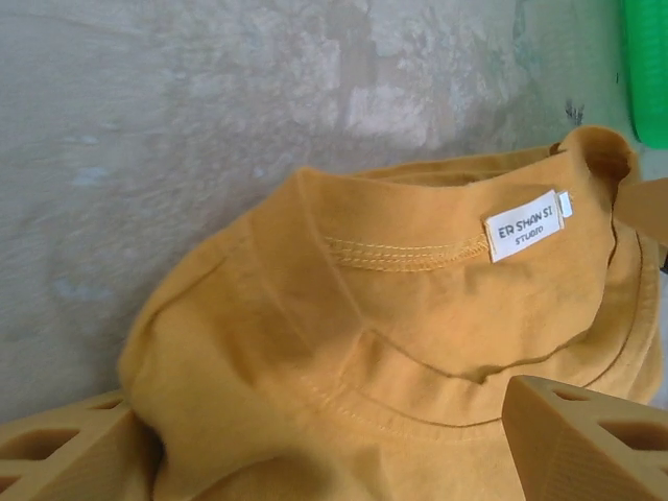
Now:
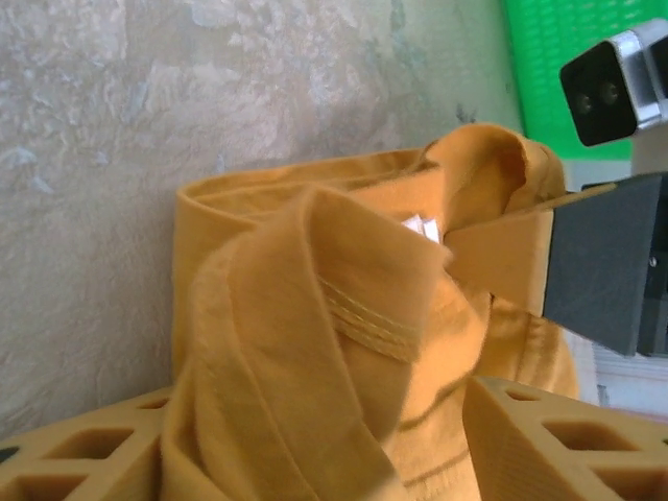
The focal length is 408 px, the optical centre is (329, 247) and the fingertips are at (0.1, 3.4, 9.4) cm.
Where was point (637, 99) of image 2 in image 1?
out of view
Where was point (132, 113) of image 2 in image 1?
[342, 125]
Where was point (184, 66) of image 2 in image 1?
[371, 88]
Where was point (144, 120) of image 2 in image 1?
[348, 130]
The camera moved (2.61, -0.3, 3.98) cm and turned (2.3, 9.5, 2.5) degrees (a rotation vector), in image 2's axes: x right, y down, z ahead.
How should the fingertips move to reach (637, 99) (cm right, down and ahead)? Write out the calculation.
In image 1: out of view, so can't triangulate
Depth by eye ≈ 16.3 cm
Right of the camera ≈ 12.5 cm
Down from the camera ≈ -6.0 cm
From the fingertips = (right, down, depth) - fingertips = (12.5, -6.0, 16.3) - (0.1, 3.4, 9.4) = (12.4, -9.4, 6.9) cm
If I closed now, would that point be between the fingertips? no
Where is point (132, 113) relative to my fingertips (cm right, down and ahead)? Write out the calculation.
In image 1: (342, 125)
Lens distortion: small
With the camera's turn undone = (342, 125) rotated by (-2.3, -9.5, -2.5) degrees = (269, 143)
Disparity in x = 269 - 132 = 137 px
Pixels from centre = 269 - 329 = -60 px
Depth = (focal length × move right - pixels from centre × move ahead) / disparity = (408 × 2.61 - (-60) × 3.98) / 137 = (1064.88 - (-238.8)) / 137 = 1303.68 / 137 = 9.5 cm
Right of the camera = (x - centre x) × depth / focal length = (132 - 329) × 9.5 / 408 = -4.6 cm
Down from the camera = (y - centre y) × depth / focal length = (113 - 247) × 9.5 / 408 = -3.1 cm
From the fingertips = (right, down, depth) - fingertips = (-4.6, -3.1, 9.5) - (0.1, 3.4, 9.4) = (-4.7, -6.5, 0.1) cm
If I closed now, would that point be between the fingertips? no
